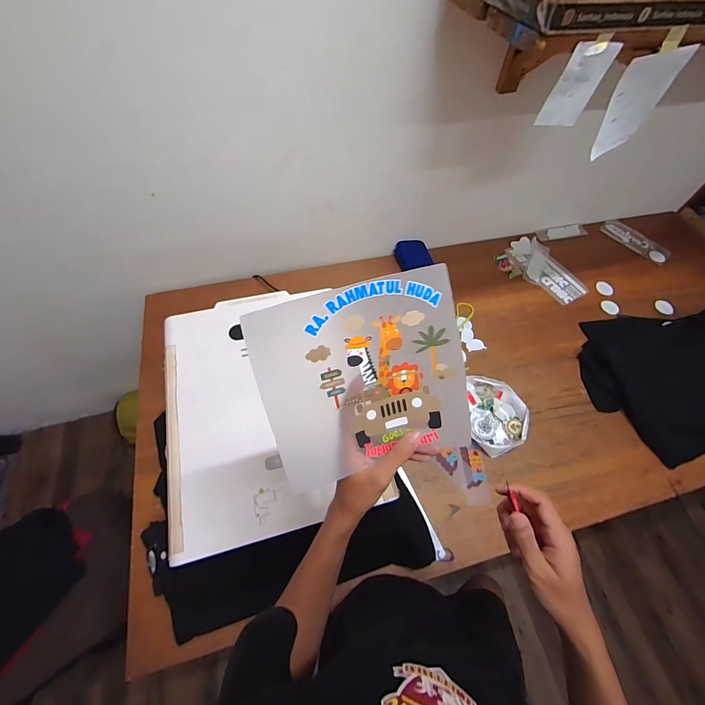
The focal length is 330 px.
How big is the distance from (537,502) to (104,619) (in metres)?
1.171

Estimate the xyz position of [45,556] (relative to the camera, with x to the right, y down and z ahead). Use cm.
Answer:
(-87.9, 58.4, 95.1)

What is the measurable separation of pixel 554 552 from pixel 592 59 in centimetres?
65.0

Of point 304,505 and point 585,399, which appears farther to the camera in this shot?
point 585,399

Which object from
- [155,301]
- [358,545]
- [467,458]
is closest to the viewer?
[358,545]

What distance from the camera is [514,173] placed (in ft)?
3.396

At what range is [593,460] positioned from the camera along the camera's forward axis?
0.835 metres

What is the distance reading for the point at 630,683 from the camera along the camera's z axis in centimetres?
127.8

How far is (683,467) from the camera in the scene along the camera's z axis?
0.838 m

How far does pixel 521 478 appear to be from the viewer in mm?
801

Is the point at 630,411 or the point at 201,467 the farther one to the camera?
the point at 630,411

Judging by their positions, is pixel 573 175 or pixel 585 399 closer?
pixel 585 399

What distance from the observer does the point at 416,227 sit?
109.4 cm

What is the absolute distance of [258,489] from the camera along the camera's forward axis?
602 millimetres

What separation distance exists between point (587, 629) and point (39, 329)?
1.972 meters

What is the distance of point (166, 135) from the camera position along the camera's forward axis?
0.804 m

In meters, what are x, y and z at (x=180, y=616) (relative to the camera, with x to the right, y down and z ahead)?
(-0.314, 0.483, 0.607)

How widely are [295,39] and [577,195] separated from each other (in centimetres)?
109.0

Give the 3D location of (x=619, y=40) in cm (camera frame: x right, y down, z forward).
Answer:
(37.2, -43.6, 46.3)

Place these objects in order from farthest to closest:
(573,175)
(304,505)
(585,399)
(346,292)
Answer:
1. (573,175)
2. (585,399)
3. (304,505)
4. (346,292)

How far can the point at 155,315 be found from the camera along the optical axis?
0.982 metres

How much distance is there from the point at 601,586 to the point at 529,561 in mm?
1574

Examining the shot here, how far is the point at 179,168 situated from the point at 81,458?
1393mm
